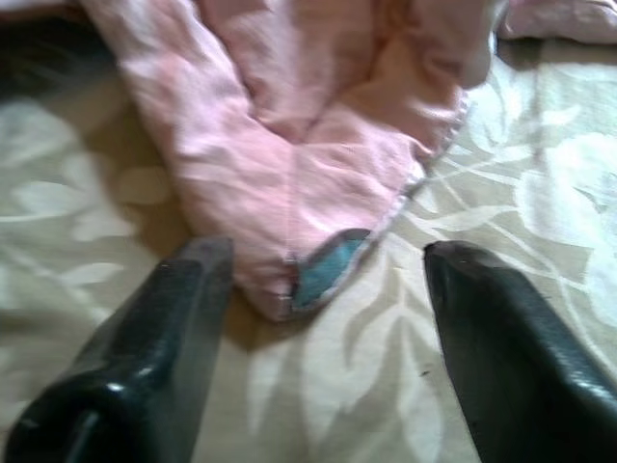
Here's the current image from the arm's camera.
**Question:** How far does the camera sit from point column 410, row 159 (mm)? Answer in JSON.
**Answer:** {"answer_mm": 161}

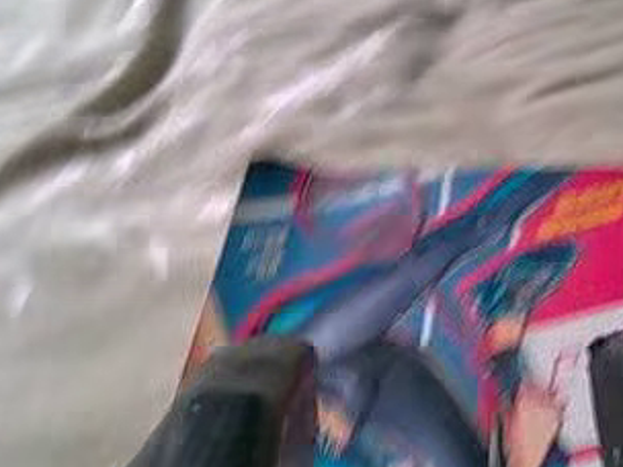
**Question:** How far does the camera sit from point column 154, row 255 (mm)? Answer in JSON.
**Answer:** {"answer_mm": 334}

